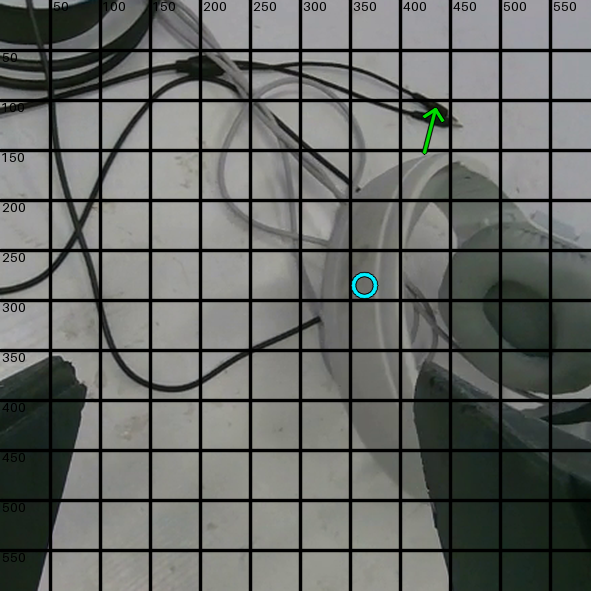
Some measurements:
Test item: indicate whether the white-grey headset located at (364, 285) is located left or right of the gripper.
The side of the gripper that the white-grey headset located at (364, 285) is on is the right.
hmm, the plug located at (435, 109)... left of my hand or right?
Aligning the TCP with the plug located at (435, 109) requires a shift to the right.
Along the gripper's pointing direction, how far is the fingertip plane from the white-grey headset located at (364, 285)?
The approach depth from the fingertips to the white-grey headset located at (364, 285) is about 7.6 centimeters.
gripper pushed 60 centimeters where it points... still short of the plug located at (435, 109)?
No.
